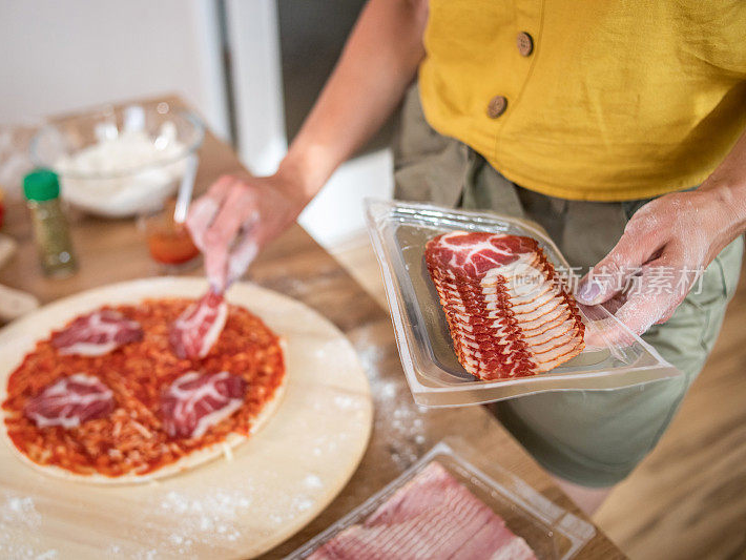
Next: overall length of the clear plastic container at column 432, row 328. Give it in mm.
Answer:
226
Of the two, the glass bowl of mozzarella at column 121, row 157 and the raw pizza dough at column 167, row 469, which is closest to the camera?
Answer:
raw pizza dough
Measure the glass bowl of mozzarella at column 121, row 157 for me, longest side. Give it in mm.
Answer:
229
